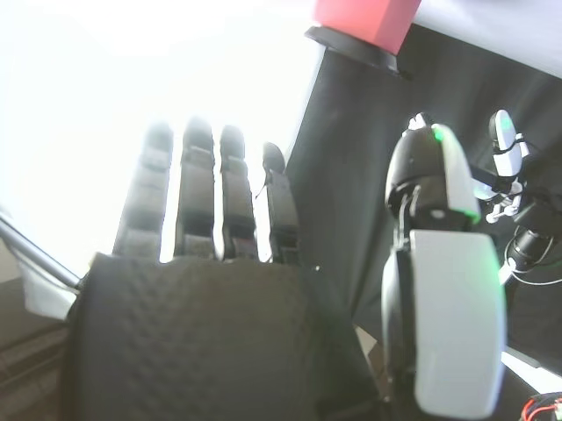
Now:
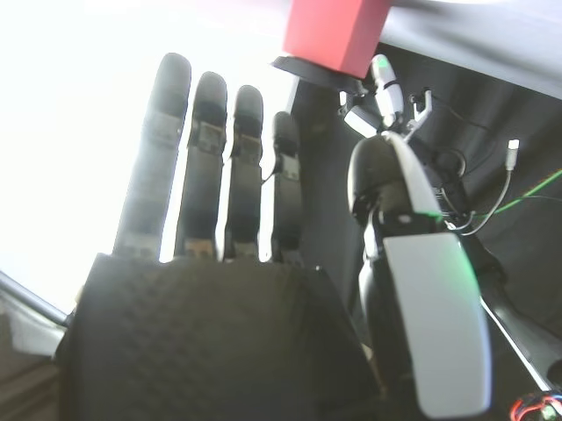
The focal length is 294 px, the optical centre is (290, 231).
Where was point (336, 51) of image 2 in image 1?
[372, 19]
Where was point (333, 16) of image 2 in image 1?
out of view
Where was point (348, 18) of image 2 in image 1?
out of view
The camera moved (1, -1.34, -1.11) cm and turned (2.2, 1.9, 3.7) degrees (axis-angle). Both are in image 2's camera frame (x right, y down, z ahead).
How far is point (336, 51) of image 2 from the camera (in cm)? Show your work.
Same point in image 1: (372, 19)
Lens distortion: small
Corrected for the turn = (372, 19) rotated by (-2.2, -1.9, -3.7) degrees = (347, 33)
Shift in y = 33 - 51 = -18 px
Pixels from centre = 33 - 231 = -198 px
Depth = (focal length * move down - pixels from centre * move ahead) / shift = (294 * (-1.34) - (-198) * (-1.11)) / (-18) = (-393.96 - 219.78) / (-18) = -613.74 / (-18) = 34.1 cm
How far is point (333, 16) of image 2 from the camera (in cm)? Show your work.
Same point in image 1: out of view, so can't triangulate
Depth by eye ~ 32.6 cm
